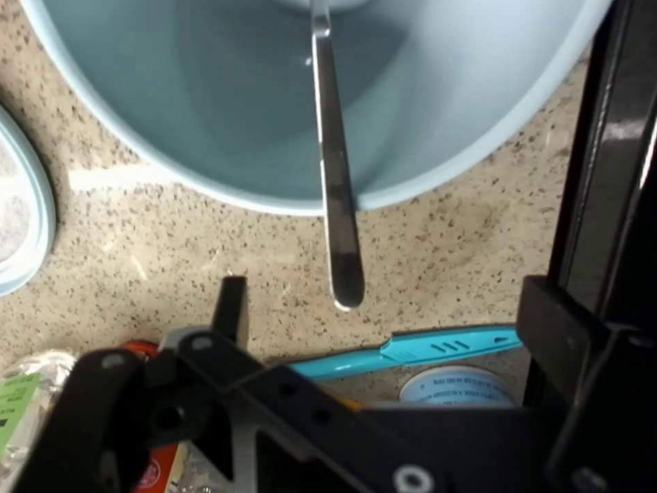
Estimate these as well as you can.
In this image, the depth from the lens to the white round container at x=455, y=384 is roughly 354 mm.
